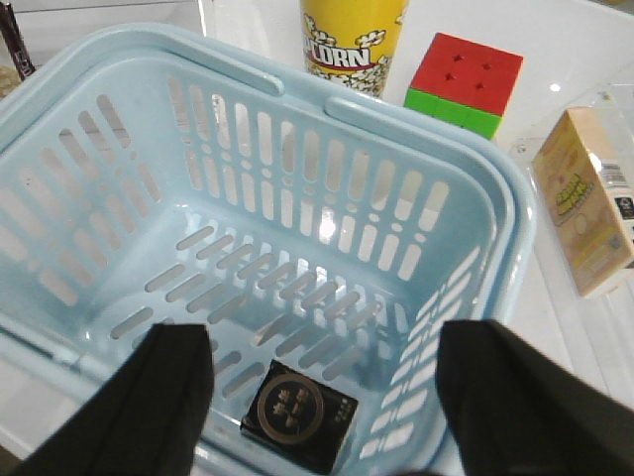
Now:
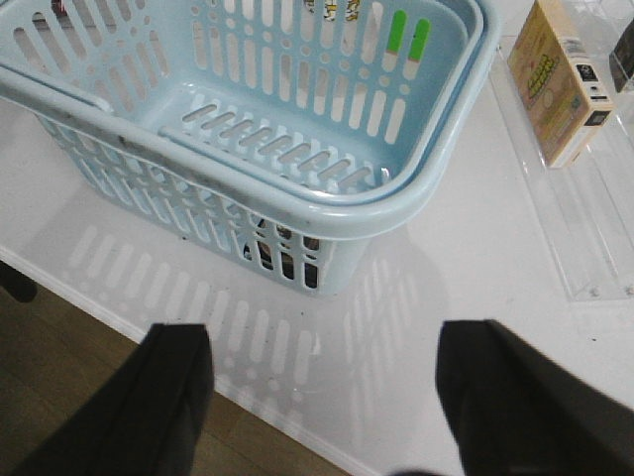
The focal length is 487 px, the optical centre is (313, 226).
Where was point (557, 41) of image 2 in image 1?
[591, 165]
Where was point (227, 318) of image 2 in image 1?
out of view
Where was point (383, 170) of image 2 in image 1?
[397, 305]
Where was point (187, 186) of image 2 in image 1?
hidden
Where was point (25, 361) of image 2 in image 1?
hidden
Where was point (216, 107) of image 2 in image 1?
[213, 230]
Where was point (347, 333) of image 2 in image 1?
out of view
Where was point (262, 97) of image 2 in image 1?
[262, 221]
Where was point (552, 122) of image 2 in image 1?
[585, 251]
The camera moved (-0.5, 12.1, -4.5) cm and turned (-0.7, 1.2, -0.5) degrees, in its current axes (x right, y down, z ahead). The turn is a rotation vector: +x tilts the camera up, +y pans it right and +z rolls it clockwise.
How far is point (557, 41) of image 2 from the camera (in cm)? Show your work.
Same point in image 1: (591, 165)
Lens distortion: small
Corrected for the turn = (591, 165) rotated by (0.7, -1.2, 0.5) degrees = (579, 162)
Parallax in y = 162 - 41 = 121 px
Pixels from centre = 162 - 226 = -64 px
Depth = (focal length * move down - pixels from centre * move ahead) / parallax = (487 * 12.1 - (-64) * (-4.5)) / 121 = (5892.7 - 288) / 121 = 5604.7 / 121 = 46.3 cm
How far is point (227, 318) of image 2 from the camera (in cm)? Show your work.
Same point in image 1: out of view, so can't triangulate
Estimated depth ≈ 39.8 cm
